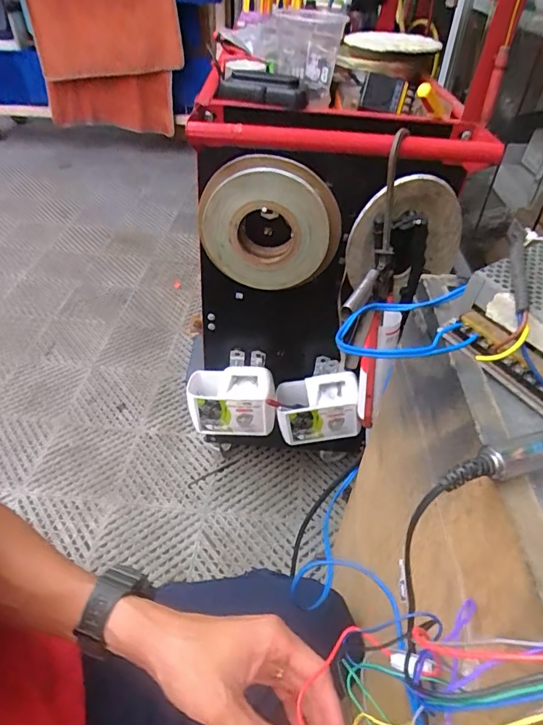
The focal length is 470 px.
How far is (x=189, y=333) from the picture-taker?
1390mm

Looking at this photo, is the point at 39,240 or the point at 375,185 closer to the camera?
the point at 375,185

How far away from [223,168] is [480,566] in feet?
1.634

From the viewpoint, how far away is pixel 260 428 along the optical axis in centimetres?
83.8

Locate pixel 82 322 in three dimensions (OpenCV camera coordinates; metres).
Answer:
(-0.577, -0.123, 1.426)

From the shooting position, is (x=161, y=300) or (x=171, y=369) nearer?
(x=171, y=369)

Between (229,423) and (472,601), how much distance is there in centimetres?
58.1

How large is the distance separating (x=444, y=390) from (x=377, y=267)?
25.8cm

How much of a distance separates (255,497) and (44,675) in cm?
59.4

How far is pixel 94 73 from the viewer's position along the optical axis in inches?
77.58

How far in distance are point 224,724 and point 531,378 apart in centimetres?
31.3

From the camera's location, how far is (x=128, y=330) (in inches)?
55.28

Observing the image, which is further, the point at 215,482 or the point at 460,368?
the point at 215,482

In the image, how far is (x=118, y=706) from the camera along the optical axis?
46.7cm

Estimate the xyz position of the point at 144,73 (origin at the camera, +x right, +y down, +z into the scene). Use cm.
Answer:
(-54.1, -123.2, 199.4)

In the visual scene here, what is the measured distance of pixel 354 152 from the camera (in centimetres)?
52.7

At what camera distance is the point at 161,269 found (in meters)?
1.622

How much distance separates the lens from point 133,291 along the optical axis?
154.7 cm

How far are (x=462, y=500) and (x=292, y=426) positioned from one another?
52.7 centimetres

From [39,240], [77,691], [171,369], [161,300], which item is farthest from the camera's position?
[39,240]

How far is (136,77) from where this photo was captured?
2.029 metres

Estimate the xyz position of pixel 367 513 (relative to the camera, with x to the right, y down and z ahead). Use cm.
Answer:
(11.6, 18.2, 56.4)

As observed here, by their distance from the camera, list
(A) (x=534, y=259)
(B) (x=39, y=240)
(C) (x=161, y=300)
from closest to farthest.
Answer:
1. (A) (x=534, y=259)
2. (C) (x=161, y=300)
3. (B) (x=39, y=240)
